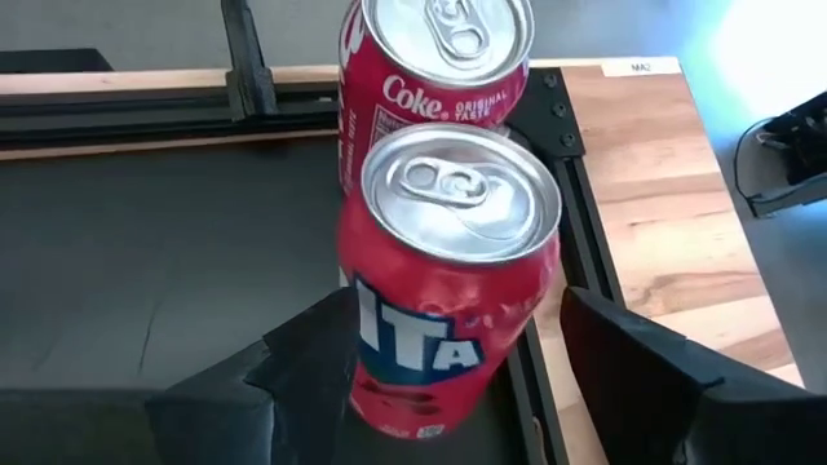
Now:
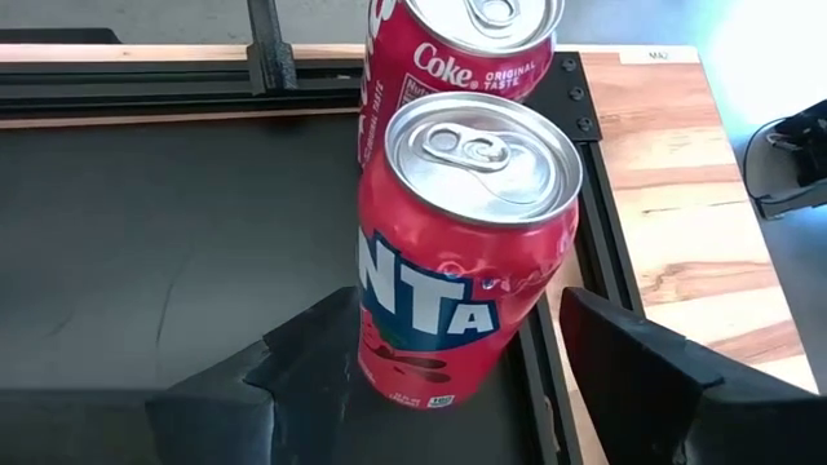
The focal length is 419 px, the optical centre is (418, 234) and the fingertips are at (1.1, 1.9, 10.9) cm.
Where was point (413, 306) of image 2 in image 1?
[396, 345]
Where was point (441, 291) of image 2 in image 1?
[423, 330]
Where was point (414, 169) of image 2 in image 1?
[391, 208]
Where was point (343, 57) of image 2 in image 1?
[322, 80]
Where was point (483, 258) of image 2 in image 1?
[464, 298]
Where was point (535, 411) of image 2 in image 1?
[524, 432]
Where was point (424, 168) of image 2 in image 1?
[402, 206]
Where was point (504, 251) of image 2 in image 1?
[485, 289]
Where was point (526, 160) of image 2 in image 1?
[505, 193]
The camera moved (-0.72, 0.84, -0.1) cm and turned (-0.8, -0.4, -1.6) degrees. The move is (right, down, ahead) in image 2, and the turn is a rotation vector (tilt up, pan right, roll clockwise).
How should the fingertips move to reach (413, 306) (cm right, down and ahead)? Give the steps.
Match in image 1: (396, 345)
Lens distortion: small
With the camera's turn undone = (396, 345) rotated by (0.8, 0.4, 1.6) degrees = (396, 338)
Disparity in y = 338 − 306 = 32 px
Pixels from centre = 338 − 234 = 104 px
Depth = (focal length × move down − pixels from centre × move ahead) / disparity = (419 × 0.84 − 104 × (-0.1)) / 32 = (351.96 − (-10.4)) / 32 = 362.36 / 32 = 11.3 cm
Right of the camera = (x − centre x) × depth / focal length = (413 − 418) × 11.3 / 419 = -0.1 cm
Down from the camera = (y − centre y) × depth / focal length = (306 − 234) × 11.3 / 419 = 1.9 cm
From the fingertips = (right, down, depth) − fingertips = (-0.1, 1.9, 11.3) − (1.1, 1.9, 10.9) = (-1.2, 0.0, 0.4) cm
Between the fingers? yes
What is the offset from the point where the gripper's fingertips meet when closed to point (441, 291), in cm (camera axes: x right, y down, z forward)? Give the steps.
Match in image 1: (423, 330)
Lens distortion: small
With the camera's turn undone = (423, 330) rotated by (0.8, 0.4, 1.6) degrees = (423, 324)
Disparity in y = 324 − 291 = 33 px
Pixels from centre = 324 − 234 = 90 px
Depth = (focal length × move down − pixels from centre × move ahead) / disparity = (419 × 0.84 − 90 × (-0.1)) / 33 = (351.96 − (-9)) / 33 = 360.96 / 33 = 10.9 cm
Right of the camera = (x − centre x) × depth / focal length = (441 − 418) × 10.9 / 419 = 0.6 cm
Down from the camera = (y − centre y) × depth / focal length = (291 − 234) × 10.9 / 419 = 1.5 cm
From the fingertips = (right, down, depth) − fingertips = (0.6, 1.5, 10.9) − (1.1, 1.9, 10.9) = (-0.5, -0.4, 0.0) cm
Between the fingers? yes
